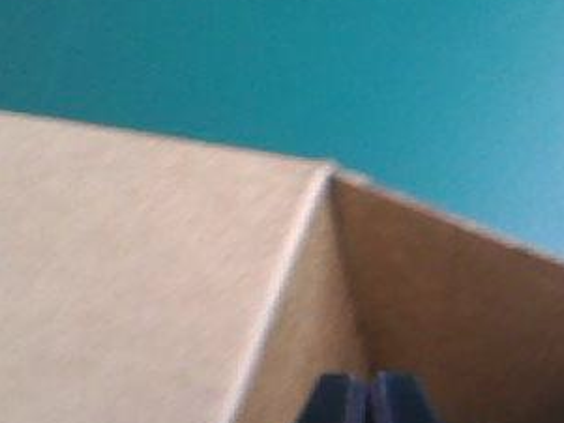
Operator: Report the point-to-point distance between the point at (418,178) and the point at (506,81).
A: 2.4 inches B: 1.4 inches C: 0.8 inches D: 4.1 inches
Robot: A
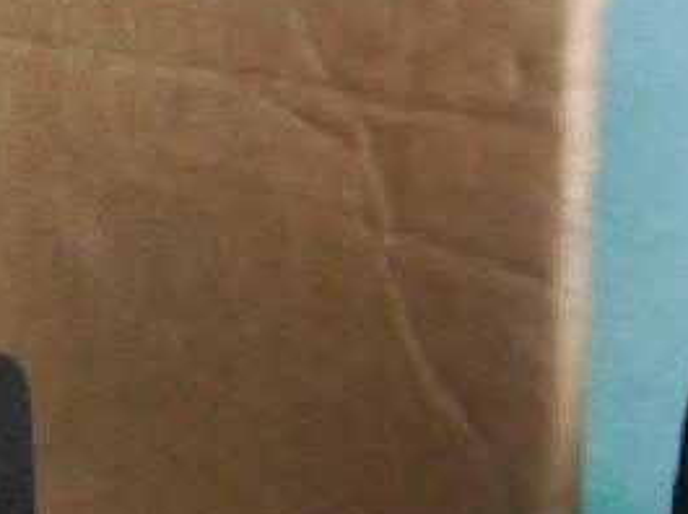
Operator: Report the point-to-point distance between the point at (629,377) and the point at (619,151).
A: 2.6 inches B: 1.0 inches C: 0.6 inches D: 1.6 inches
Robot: D
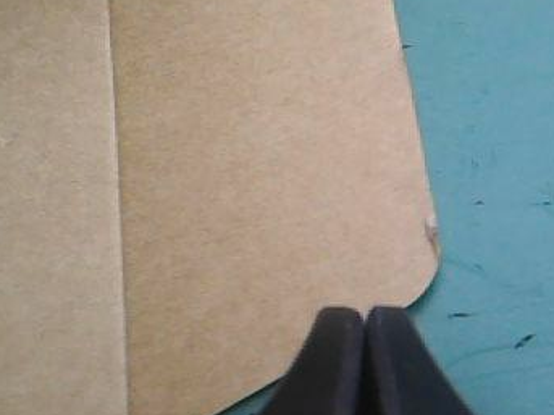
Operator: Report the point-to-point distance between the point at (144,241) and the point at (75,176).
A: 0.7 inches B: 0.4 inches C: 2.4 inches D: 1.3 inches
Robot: D
